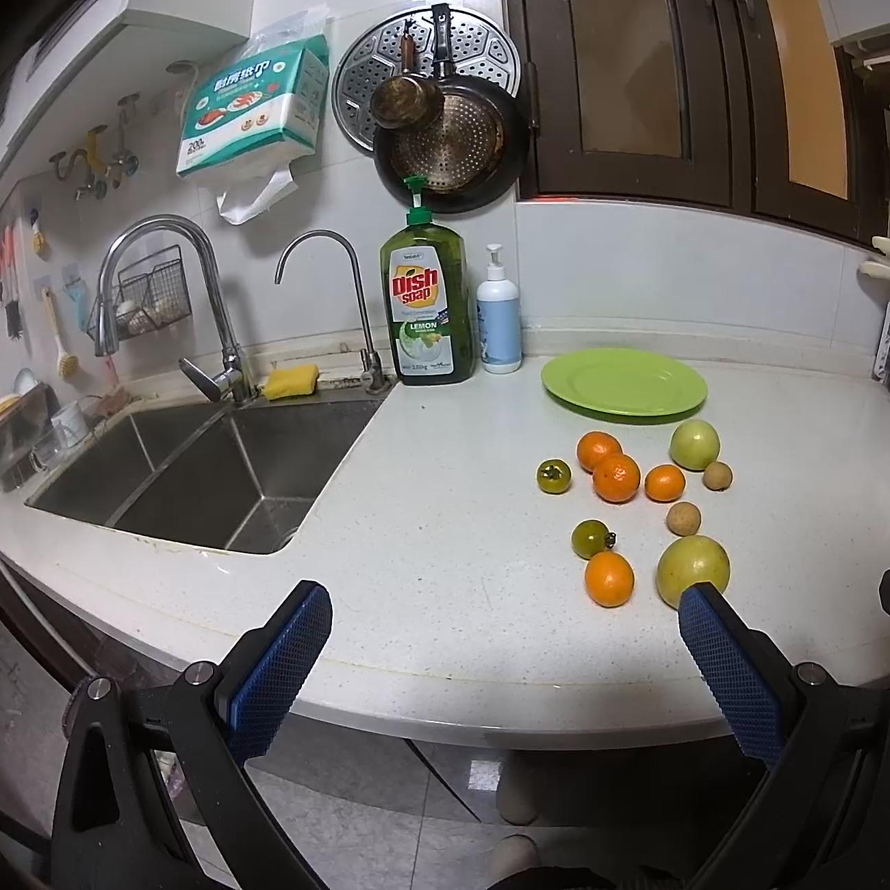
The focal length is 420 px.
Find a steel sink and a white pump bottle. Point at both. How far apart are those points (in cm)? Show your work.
Steel sink: at (189, 473), depth: about 54.1 cm
White pump bottle: at (498, 319), depth: about 55.9 cm
Difference in the image plane: about 54.6 cm
Depth difference = 55.9 - 54.1 = 1.8 cm
Straight-line distance = sqrt(difference in the image plane^2 + depth difference^2) = sqrt(54.6^2 + 1.8^2) = 54.6 cm
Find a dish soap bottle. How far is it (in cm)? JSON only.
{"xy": [428, 309], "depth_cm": 52.1}
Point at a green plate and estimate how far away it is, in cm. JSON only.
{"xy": [624, 384], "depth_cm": 54.9}
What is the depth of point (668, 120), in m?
0.494
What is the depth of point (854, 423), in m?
0.457
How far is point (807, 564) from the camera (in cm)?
27.2
